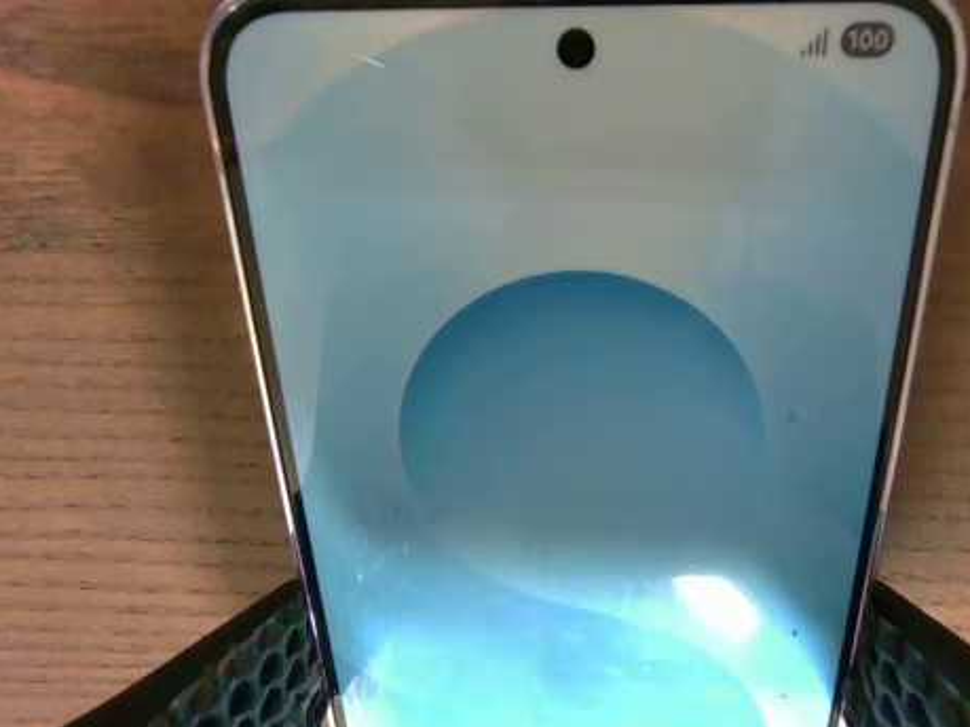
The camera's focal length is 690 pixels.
fingertip-to-phone at pixel (586, 201) lateral offset (mm) ... 2 to the right
up/down move to align with the phone at pixel (586, 201) (tool frame) (mm) ... 59 up
